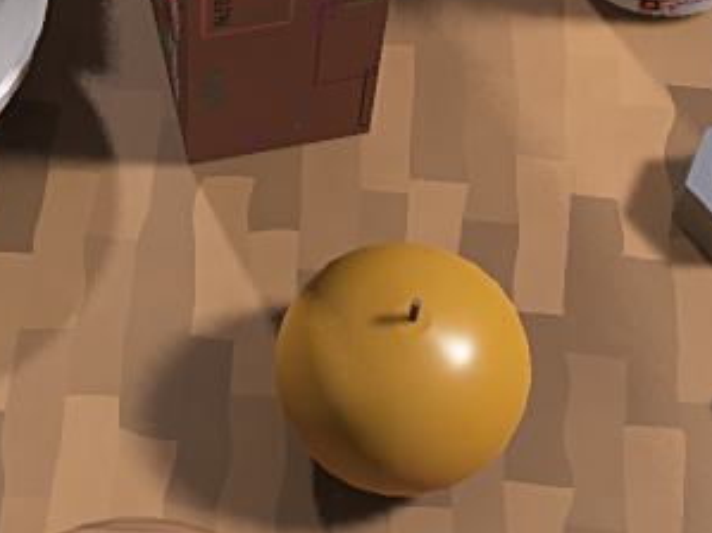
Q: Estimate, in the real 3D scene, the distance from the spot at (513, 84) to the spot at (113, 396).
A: I get 17.1cm.
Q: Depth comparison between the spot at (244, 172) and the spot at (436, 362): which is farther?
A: The more distant is the spot at (244, 172).
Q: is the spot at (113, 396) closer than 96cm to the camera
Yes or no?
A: Yes
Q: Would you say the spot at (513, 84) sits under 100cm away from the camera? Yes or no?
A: Yes
